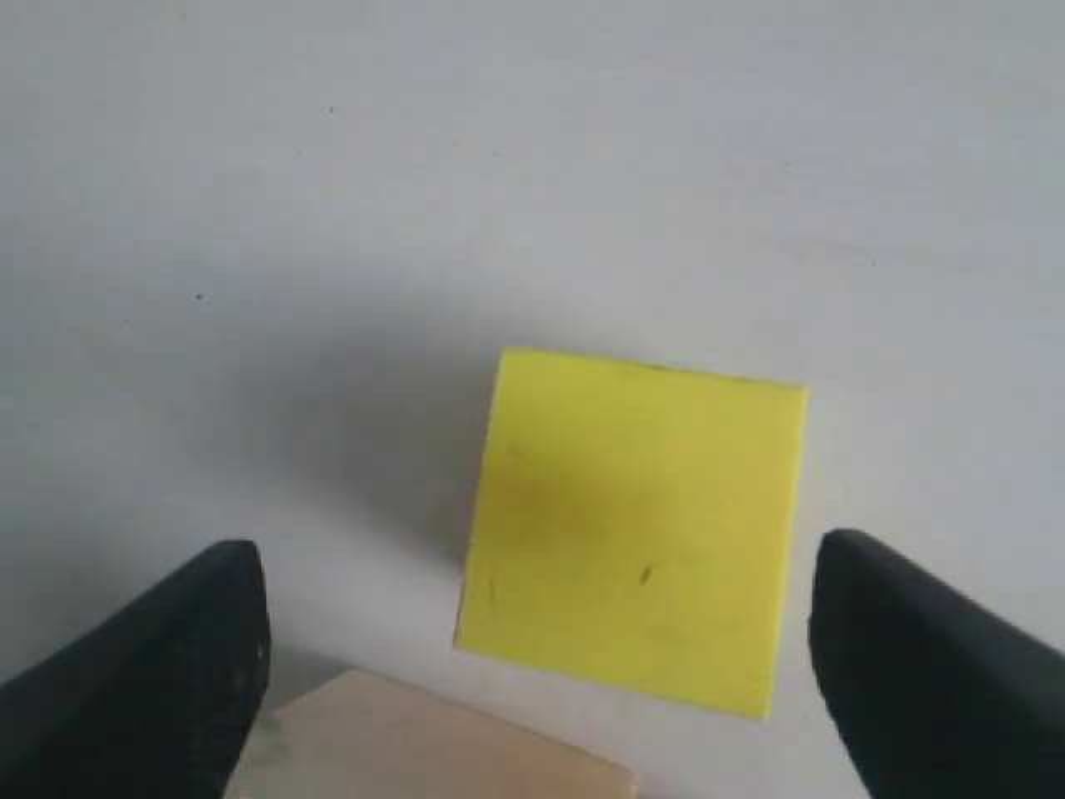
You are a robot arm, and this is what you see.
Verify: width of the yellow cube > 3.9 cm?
yep
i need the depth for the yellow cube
Looks like 15.4 cm.
